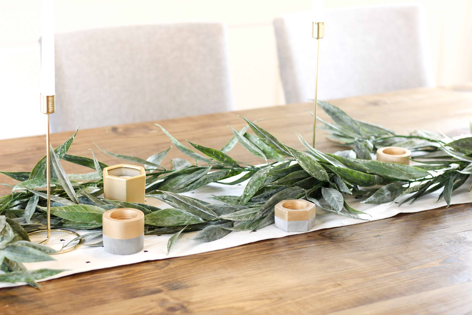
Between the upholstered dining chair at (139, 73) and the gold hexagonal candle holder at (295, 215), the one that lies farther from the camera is the upholstered dining chair.
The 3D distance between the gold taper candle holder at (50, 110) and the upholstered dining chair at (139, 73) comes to 0.934 metres.
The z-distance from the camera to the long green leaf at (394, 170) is 1.190 metres.
